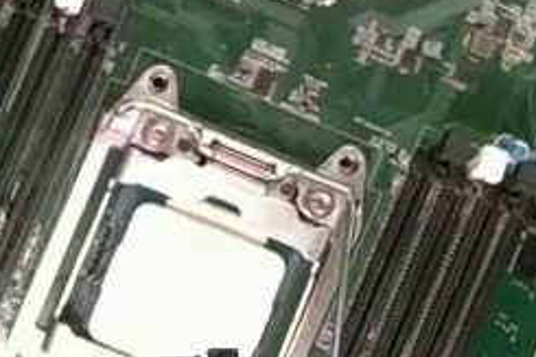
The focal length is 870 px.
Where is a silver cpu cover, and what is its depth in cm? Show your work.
Location: (195, 244)
Endpoints: (62, 208), (326, 319)
Span in the image = √((326 − 62)² + (319 − 208)²) = 286 px
True span ≈ 7.7 cm
Distance = focal length × true span / span in the image = 870 × 7.7 / 286 = 23.4 cm
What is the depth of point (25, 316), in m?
0.231
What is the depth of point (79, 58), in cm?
23.1
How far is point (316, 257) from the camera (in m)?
0.228
